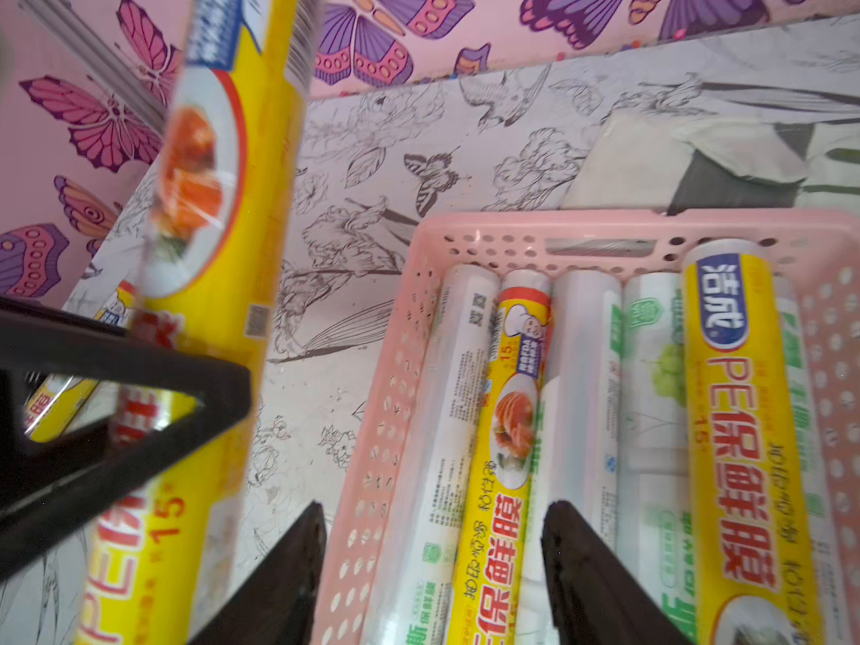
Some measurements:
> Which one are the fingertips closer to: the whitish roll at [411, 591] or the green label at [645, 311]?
the whitish roll
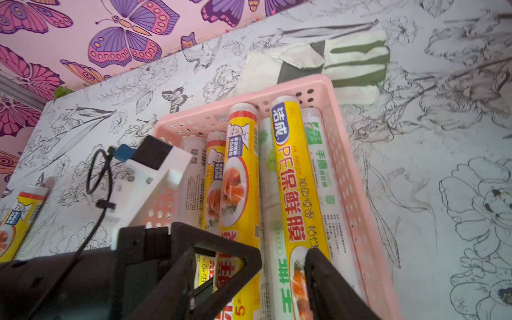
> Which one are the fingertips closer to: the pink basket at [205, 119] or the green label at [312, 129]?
the green label
